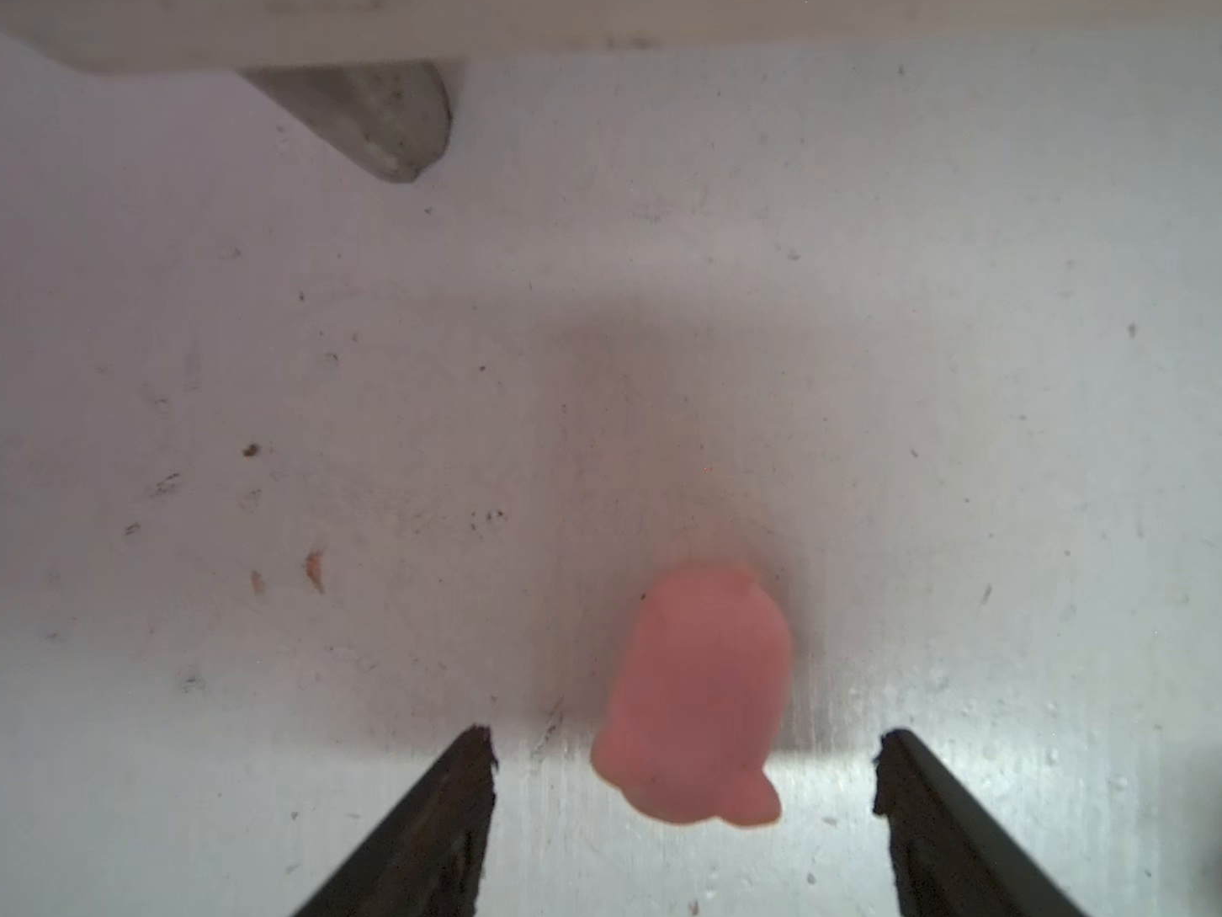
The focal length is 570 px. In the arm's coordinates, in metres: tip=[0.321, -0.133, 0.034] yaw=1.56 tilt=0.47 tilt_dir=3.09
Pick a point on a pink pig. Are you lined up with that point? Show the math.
Pink pig: pixel (693, 701)
Going straight down, the gripper lands at: (683, 763)
Error right in the image ≈ 0.002 m
Error up in the image ≈ 0.010 m
Image right, in the arm's axes = (cos(yaw), sin(yaw)) = (cos(1.56), sin(1.56)) = (0.011, 1.000)
Image up, in the arm's axes = (-sin(yaw), cos(yaw)) = (-1.000, 0.011)
Move = error right × image right + error up × image up = 0.002 × (0.011, 1.000) + 0.010 × (-1.000, 0.011) = (-0.010, 0.002) m
Goal = tip + move = (0.321, -0.133) + (-0.010, 0.002) = (0.311, -0.131) m
Length of the move = √((-0.010)² + 0.002²) = 0.010 m
Lined up (within 0.02 m)? 0.010 < 0.02, so yes
